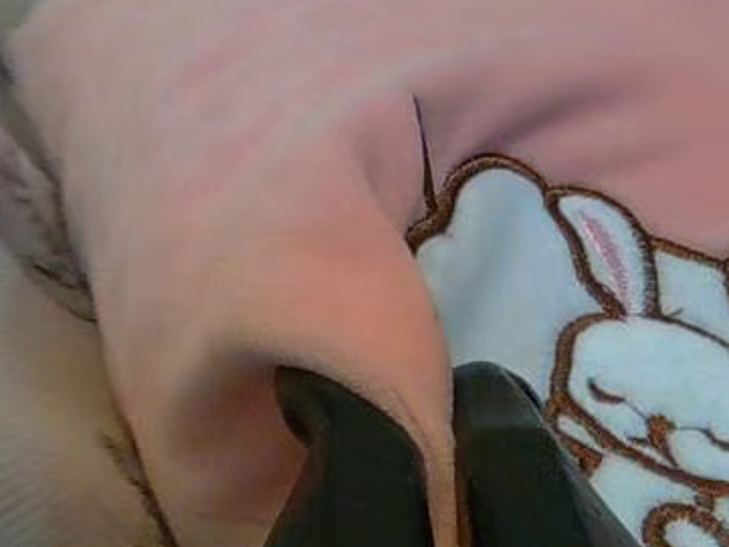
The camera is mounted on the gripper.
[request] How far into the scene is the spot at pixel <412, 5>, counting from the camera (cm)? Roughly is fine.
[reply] 16
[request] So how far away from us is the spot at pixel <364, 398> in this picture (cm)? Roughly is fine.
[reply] 8
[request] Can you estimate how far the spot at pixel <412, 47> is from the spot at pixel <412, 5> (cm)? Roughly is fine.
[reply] 2
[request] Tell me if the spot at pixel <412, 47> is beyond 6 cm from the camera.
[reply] yes
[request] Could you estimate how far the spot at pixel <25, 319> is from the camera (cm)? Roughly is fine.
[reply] 17
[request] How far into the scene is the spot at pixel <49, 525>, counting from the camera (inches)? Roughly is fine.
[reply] 5
